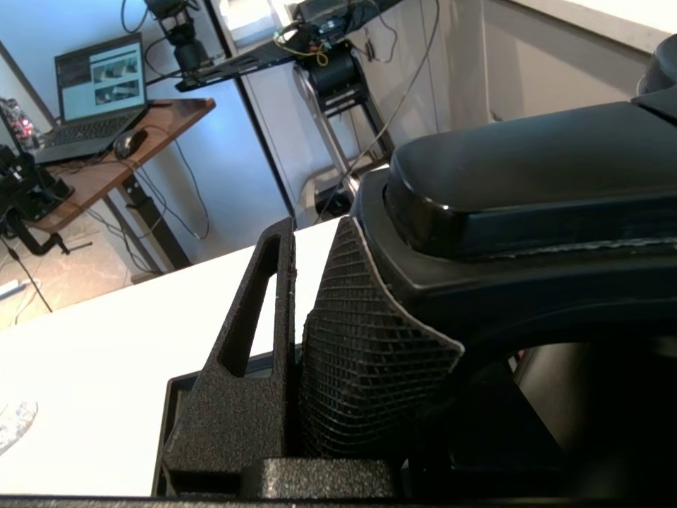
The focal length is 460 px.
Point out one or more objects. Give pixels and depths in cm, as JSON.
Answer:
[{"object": "kettle", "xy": [553, 184], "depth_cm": 5.4}]

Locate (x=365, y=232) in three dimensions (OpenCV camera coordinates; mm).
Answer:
(3, -3, 63)

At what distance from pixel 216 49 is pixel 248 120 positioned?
0.894ft

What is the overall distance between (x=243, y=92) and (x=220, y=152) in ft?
0.823

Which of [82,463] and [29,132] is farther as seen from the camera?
[29,132]

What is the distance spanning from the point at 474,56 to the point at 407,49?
0.262 metres

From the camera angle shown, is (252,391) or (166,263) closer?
(252,391)

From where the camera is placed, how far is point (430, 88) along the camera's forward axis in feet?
5.127

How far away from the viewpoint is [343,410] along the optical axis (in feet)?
0.217

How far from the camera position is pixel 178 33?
1154mm

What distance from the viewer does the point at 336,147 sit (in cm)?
127.6

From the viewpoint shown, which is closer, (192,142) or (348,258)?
(348,258)

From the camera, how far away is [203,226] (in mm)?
1866

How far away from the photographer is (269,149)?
172.0 centimetres

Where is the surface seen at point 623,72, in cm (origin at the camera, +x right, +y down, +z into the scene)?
(45.1, -28.9, 76.1)

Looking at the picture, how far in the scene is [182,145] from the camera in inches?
64.62

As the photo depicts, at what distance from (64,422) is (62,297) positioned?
1984 mm

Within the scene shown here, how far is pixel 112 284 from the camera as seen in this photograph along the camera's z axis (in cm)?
205.6
